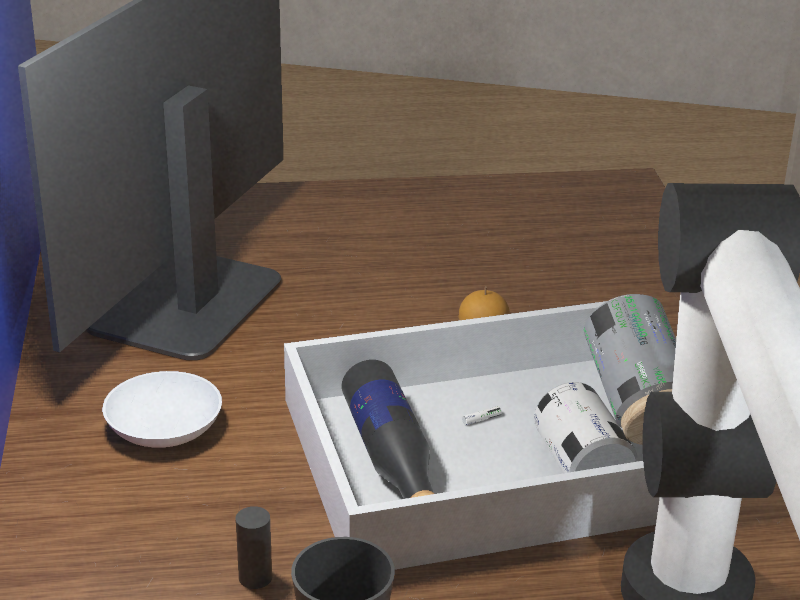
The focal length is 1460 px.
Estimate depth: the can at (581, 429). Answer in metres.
1.46
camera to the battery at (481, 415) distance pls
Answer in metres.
1.59
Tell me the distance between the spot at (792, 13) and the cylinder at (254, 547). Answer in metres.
2.95
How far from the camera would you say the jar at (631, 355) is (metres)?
1.45
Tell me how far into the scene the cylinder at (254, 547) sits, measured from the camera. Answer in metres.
1.34
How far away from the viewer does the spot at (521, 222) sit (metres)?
2.00
